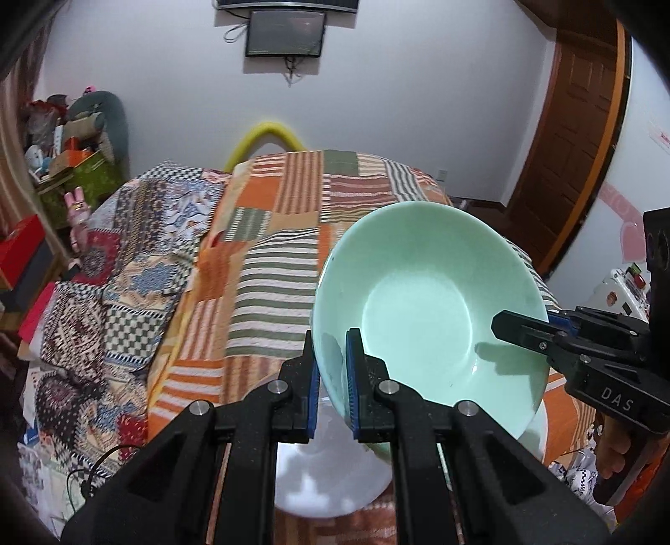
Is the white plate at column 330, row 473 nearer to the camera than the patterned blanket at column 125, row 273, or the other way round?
white plate
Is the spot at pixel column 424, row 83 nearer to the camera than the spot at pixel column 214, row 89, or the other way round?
spot at pixel column 214, row 89
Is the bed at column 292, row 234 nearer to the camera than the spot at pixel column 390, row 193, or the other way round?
bed at column 292, row 234
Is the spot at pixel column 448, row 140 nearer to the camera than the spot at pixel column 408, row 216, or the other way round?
spot at pixel column 408, row 216
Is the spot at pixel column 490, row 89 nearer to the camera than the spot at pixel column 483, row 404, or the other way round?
spot at pixel column 483, row 404
